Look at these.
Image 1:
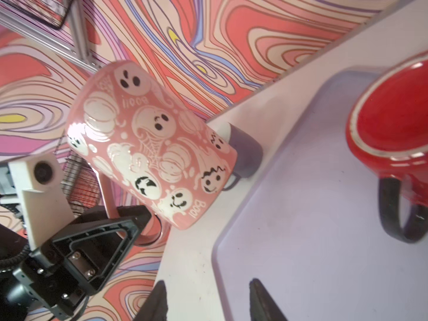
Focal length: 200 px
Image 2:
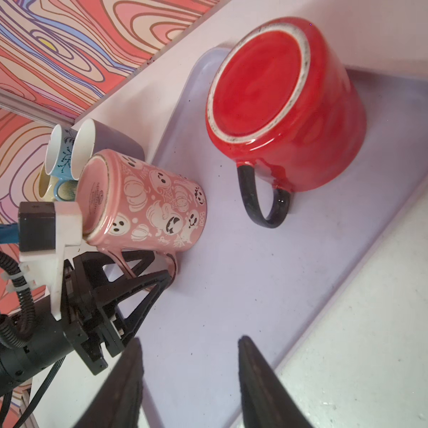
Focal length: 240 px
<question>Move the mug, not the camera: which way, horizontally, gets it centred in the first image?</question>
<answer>right</answer>
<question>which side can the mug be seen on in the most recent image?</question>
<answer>right</answer>
